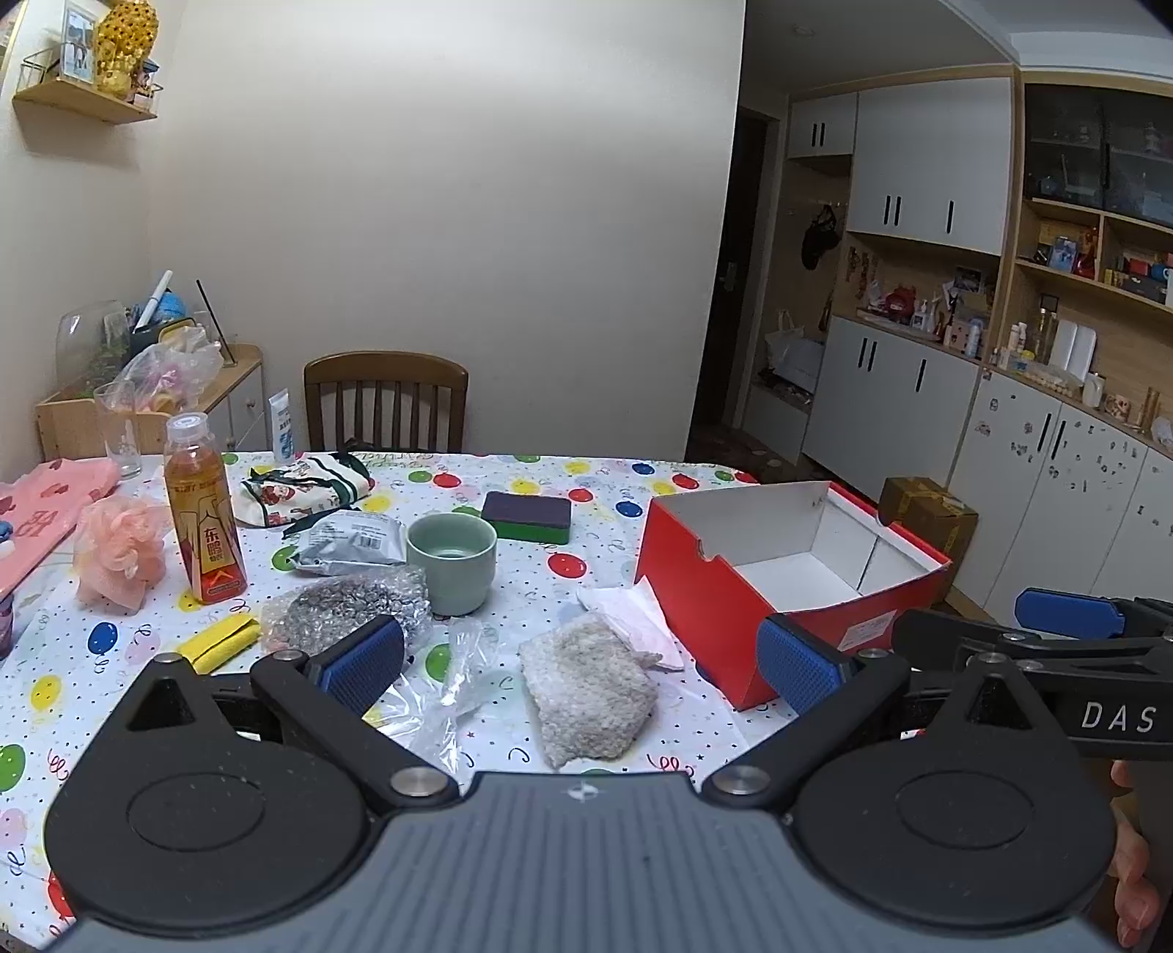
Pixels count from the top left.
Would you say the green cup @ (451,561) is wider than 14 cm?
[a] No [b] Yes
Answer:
a
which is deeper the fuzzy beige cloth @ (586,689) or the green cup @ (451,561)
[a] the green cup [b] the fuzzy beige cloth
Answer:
a
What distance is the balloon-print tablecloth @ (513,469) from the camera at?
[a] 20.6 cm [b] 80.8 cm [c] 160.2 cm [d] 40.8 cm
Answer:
b
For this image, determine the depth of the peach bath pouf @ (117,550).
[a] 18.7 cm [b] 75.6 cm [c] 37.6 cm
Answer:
c
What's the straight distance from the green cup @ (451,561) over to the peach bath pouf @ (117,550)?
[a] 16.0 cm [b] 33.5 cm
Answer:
b
